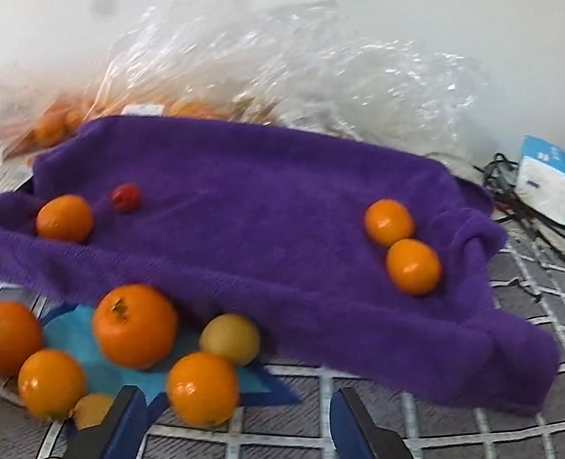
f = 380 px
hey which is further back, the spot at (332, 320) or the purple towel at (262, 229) Farther: the purple towel at (262, 229)
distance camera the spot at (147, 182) I'd estimate 30.1 cm.
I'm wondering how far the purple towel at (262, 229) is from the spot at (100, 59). I'd say 36.3 cm.
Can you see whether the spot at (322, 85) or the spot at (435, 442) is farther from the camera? The spot at (322, 85) lies farther out.
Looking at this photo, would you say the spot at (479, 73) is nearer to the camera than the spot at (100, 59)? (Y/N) Y
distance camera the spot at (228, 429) I'd say 14.9 cm.
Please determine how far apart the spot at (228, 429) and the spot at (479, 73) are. 43.7 cm
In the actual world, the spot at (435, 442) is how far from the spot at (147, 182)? Roughly 27.7 cm.
